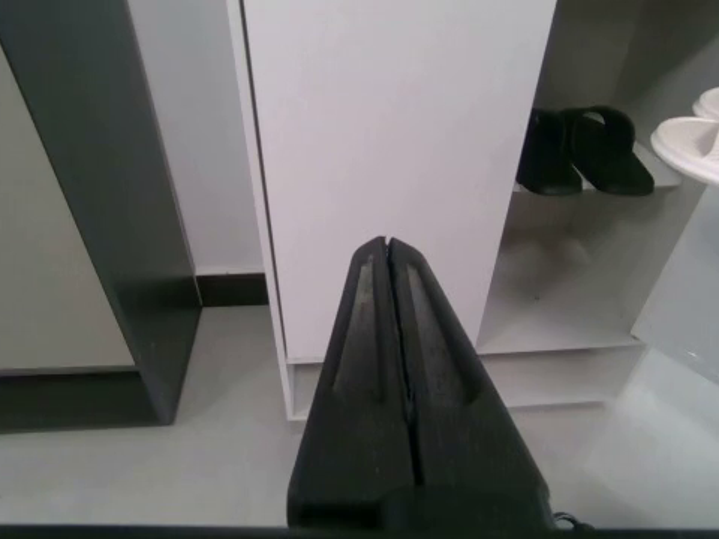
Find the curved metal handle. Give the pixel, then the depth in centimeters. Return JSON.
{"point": null, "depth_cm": null}
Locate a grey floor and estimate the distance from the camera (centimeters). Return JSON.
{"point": [171, 466], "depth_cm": 61.4}
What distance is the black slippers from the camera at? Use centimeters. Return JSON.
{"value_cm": 56.5}
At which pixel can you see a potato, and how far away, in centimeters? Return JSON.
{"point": null, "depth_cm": null}
